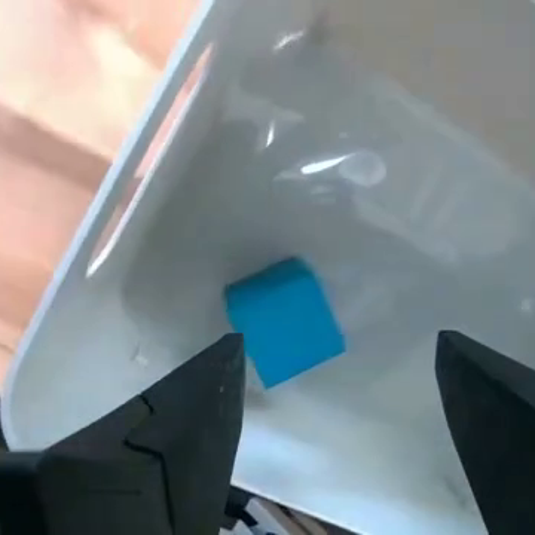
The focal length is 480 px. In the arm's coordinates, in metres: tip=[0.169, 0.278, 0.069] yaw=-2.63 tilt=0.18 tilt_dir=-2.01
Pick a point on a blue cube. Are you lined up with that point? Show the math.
Blue cube: pixel (284, 323)
Spot straight below the gripper: (314, 295)
Gap right in the image ≈ -0.009 m
Gap up in the image ≈ -0.009 m
Image right, in the arm's axes = (cos(yaw), sin(yaw)) = (cos(-2.63), sin(-2.63)) = (-0.872, -0.490)
Image up, in the arm's axes = (-sin(yaw), cos(yaw)) = (0.490, -0.872)
Move = gap right × image right + gap up × image up = -0.009 × (-0.872, -0.490) + (-0.009) × (0.490, -0.872) = (0.003, 0.012) m
Target = tip + move = (0.169, 0.278) + (0.003, 0.012) = (0.172, 0.290) m
Length of the move = √(0.003² + 0.012²) = 0.012 m
Lined up (within 0.02 m)? 0.012 < 0.02, so yes
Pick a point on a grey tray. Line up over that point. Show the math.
Grey tray: pixel (529, 223)
Spot straight below the gripper: (314, 295)
Gap right in the image ≈ 0.094 m
Gap up in the image ≈ 0.014 m
Image right, in the arm's axes = (cos(yaw), sin(yaw)) = (cos(-2.63), sin(-2.63)) = (-0.872, -0.490)
Image up, in the arm's axes = (-sin(yaw), cos(yaw)) = (0.490, -0.872)
Move = gap right × image right + gap up × image up = 0.094 × (-0.872, -0.490) + 0.014 × (0.490, -0.872) = (-0.075, -0.058) m
Target = tip + move = (0.169, 0.278) + (-0.075, -0.058) = (0.094, 0.220) m
Length of the move = √((-0.075)² + (-0.058)²) = 0.095 m
Lined up before the move (within 0.02 m)? 0.095 ≥ 0.02, so no
